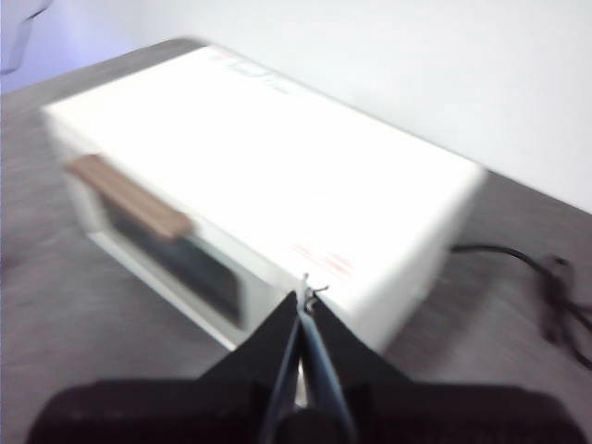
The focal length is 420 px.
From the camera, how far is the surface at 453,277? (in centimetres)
Somewhere near 53.5cm.
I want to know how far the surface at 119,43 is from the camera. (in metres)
Somewhere near 1.201m.
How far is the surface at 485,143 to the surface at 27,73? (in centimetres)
Around 134.2cm, point to point.
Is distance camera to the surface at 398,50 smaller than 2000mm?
Yes
